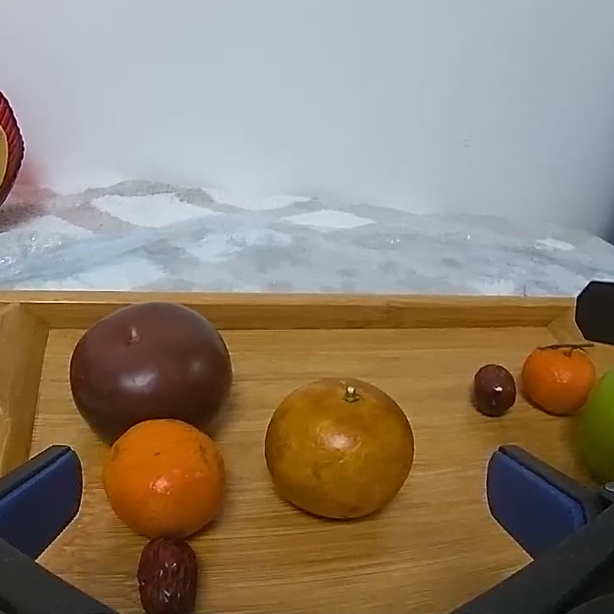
1. Would 'it's to the right of the brownish round fruit at x=336, y=441' be a correct hint for locating the dark purple fruit at x=495, y=388 in this photo?
yes
2. Where should a text box go to avoid covering the dark purple fruit at x=495, y=388, right or left?
left
